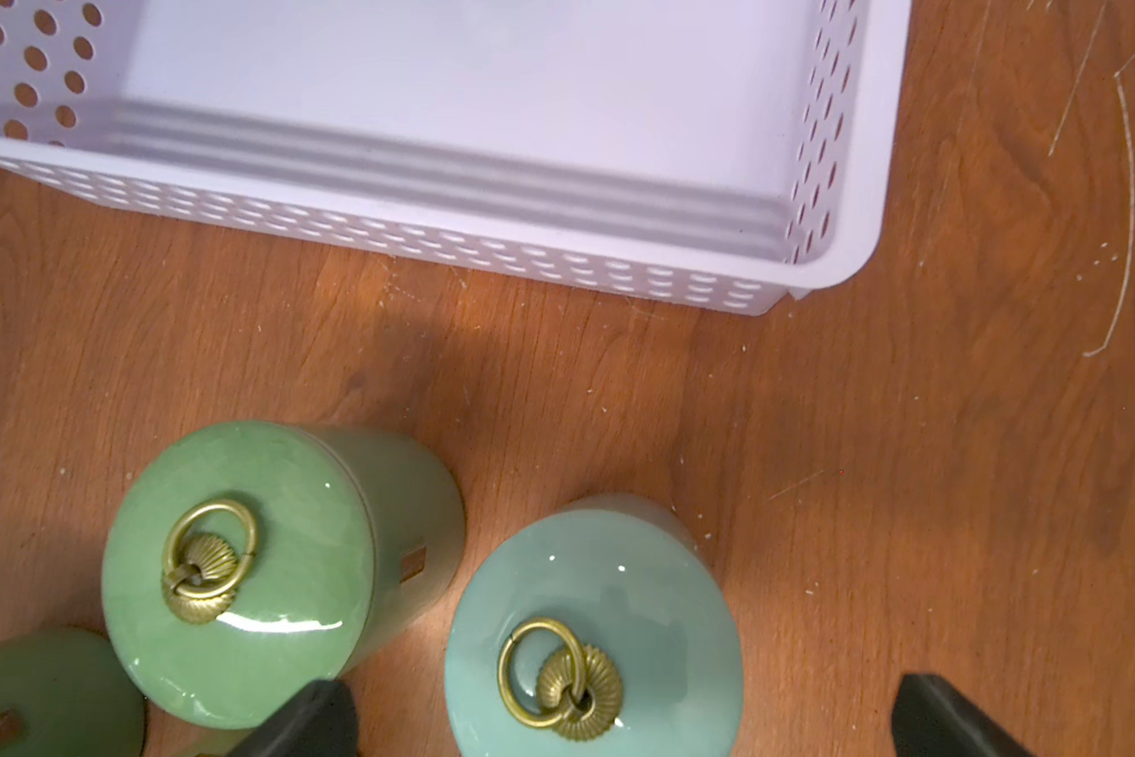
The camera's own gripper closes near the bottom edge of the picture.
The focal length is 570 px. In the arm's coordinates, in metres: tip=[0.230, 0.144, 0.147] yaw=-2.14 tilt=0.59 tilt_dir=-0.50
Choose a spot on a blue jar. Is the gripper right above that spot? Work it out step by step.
Blue jar: pixel (594, 673)
Where the gripper would land: (643, 632)
Error right in the image ~ -0.012 m
Error up in the image ~ -0.008 m
Image right, in the arm's axes = (cos(yaw), sin(yaw)) = (cos(-2.14), sin(-2.14)) = (-0.539, -0.842)
Image up, in the arm's axes = (-sin(yaw), cos(yaw)) = (0.842, -0.539)
Move = error right * image right + error up * image up = -0.012 * (-0.539, -0.842) + (-0.008) * (0.842, -0.539) = (0.000, 0.014) m
Goal = tip + move = (0.230, 0.144) + (0.000, 0.014) = (0.230, 0.158) m
Distance to move = sqrt(0.000**2 + 0.014**2) = 0.014 m
Lined up (within 0.02 m)? 0.014 < 0.02, so yes
